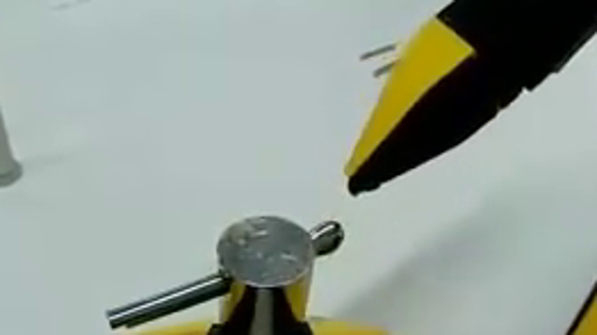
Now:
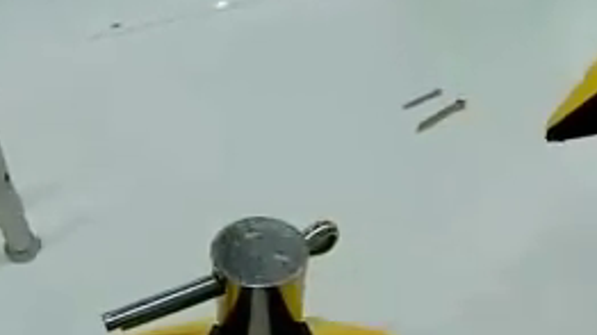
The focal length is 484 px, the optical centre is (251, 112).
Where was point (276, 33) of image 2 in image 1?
[236, 0]
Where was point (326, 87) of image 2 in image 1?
[286, 42]
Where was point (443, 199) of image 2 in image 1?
hidden
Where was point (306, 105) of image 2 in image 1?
[268, 56]
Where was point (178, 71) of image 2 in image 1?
[145, 30]
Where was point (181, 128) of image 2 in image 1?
[151, 74]
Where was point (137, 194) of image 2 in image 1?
[114, 127]
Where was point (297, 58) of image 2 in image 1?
[257, 19]
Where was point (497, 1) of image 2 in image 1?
out of view
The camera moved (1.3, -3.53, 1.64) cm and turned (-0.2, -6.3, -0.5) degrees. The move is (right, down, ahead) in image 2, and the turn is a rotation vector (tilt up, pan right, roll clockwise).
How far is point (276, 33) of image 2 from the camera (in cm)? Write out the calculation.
Match in image 1: (236, 0)
Lens distortion: small
With the camera's turn undone = (236, 0) rotated by (0.2, 6.3, 0.5) degrees = (290, -2)
Disparity in y = -2 - 33 = -35 px
Pixels from centre = -2 - 112 = -114 px
Depth = (focal length · move down - pixels from centre · move ahead) / disparity = (484 · (-3.53) - (-114) · 1.64) / (-35) = (-1708.52 - (-186.96)) / (-35) = -1521.56 / (-35) = 43.5 cm
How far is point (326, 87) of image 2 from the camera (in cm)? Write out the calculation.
Match in image 1: (286, 42)
Lens distortion: small
With the camera's turn undone = (286, 42) rotated by (0.2, 6.3, 0.5) degrees = (341, 40)
Disparity in y = 40 - 87 = -47 px
Pixels from centre = 40 - 112 = -72 px
Depth = (focal length · move down - pixels from centre · move ahead) / disparity = (484 · (-3.53) - (-72) · 1.64) / (-47) = (-1708.52 - (-118.08)) / (-47) = -1590.44 / (-47) = 33.8 cm
